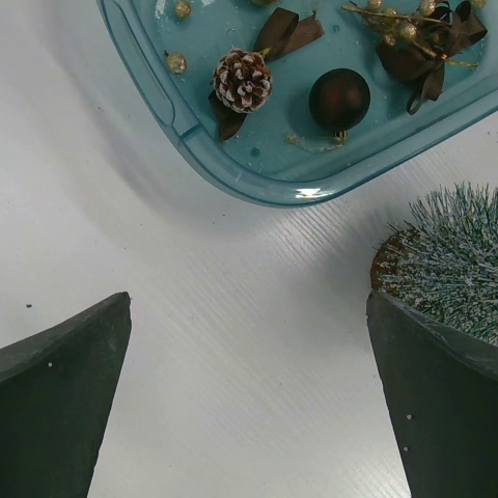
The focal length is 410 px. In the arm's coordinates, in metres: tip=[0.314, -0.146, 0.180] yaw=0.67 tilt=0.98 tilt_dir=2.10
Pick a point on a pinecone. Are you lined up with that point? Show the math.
Pinecone: at (243, 77)
Where the gripper would land if lowered straight down: (206, 294)
Error right in the picture ≈ 0.022 m
Error up in the picture ≈ 0.157 m
Picture right, in the arm's axes = (cos(yaw), sin(yaw)) = (cos(0.67), sin(0.67)) = (0.784, 0.621)
Picture up, in the arm's axes = (-sin(yaw), cos(yaw)) = (-0.621, 0.784)
Move = error right × picture right + error up × picture up = 0.022 × (0.784, 0.621) + 0.157 × (-0.621, 0.784) = (-0.080, 0.137) m
Target = tip + move = (0.314, -0.146) + (-0.080, 0.137) = (0.234, -0.009) m
Length of the move = √((-0.080)² + 0.137²) = 0.159 m
Lined up (within 0.02 m)? 0.159 ≥ 0.02, so no
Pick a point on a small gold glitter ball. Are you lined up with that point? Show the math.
Small gold glitter ball: at (176, 61)
Where the gripper would land if lowered straight down: (206, 294)
Error right in the picture ≈ -0.024 m
Error up in the picture ≈ 0.180 m
Picture right, in the arm's axes = (cos(yaw), sin(yaw)) = (cos(0.67), sin(0.67)) = (0.784, 0.621)
Picture up, in the arm's axes = (-sin(yaw), cos(yaw)) = (-0.621, 0.784)
Move = error right × picture right + error up × picture up = -0.024 × (0.784, 0.621) + 0.180 × (-0.621, 0.784) = (-0.131, 0.126) m
Target = tip + move = (0.314, -0.146) + (-0.131, 0.126) = (0.183, -0.020) m
Length of the move = √((-0.131)² + 0.126²) = 0.182 m
Lined up (within 0.02 m)? 0.182 ≥ 0.02, so no
